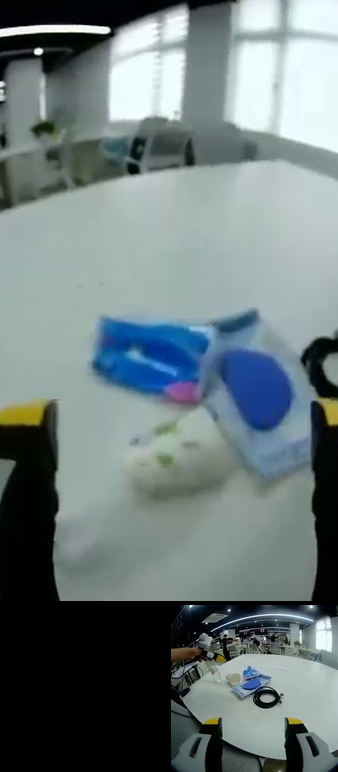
Prompt: What depth does the camera see the white cup at (234, 678) at, in mm? A rough figure will do.
Response: About 398 mm.

Prompt: Please tell me the depth of the blue wrapper at (250, 672) as seen from the camera. [mm] A rough figure will do.
Response: About 431 mm.

Prompt: The white table at (307, 692) — depth, in mm? A rough figure will do.
Response: About 314 mm.

Prompt: I want the one farther from the camera, the spot at (244, 745) or the spot at (274, 627).
Response: The spot at (274, 627).

Prompt: Work out whether the spot at (315, 694) or the spot at (266, 742) is the more distant one.
Response: The spot at (315, 694).

Prompt: At what distance from the camera does the spot at (258, 629) appear, in mm? A rough figure will do.
Response: About 2459 mm.

Prompt: Find the depth of the spot at (239, 742). [mm] A rough figure will do.
Response: About 171 mm.

